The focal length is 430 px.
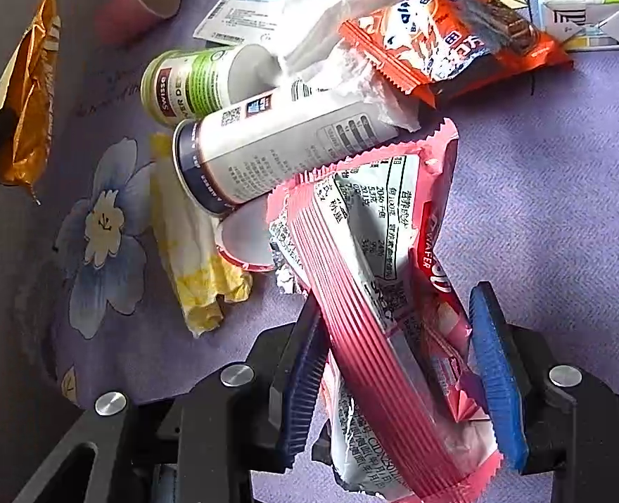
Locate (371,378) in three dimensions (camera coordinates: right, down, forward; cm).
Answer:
(1.4, 3.2, 10.5)

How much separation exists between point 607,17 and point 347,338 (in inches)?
7.21

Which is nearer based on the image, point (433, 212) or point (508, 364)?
point (508, 364)

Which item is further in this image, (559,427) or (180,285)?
(180,285)

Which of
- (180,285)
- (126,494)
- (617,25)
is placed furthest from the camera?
(180,285)

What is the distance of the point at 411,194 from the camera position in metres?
0.110

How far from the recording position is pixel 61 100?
1.418ft

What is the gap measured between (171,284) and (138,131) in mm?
161

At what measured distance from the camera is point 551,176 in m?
0.167

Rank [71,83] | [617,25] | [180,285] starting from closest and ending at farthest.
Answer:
[617,25]
[180,285]
[71,83]

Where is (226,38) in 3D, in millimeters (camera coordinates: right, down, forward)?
(-66, -150, 284)

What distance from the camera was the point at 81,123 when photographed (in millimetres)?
416

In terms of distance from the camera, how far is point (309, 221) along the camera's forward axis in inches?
4.51

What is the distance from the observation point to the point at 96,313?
0.307 m

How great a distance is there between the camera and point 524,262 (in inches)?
6.49

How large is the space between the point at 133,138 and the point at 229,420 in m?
0.326

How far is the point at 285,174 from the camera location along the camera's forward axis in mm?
212

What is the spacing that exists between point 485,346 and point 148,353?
0.754ft

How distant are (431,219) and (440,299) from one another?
0.021m

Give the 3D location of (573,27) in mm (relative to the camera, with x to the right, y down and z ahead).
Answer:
(123, -106, 158)

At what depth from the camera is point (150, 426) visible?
78mm

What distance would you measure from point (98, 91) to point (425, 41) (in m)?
0.396

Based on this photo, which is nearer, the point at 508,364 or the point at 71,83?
the point at 508,364
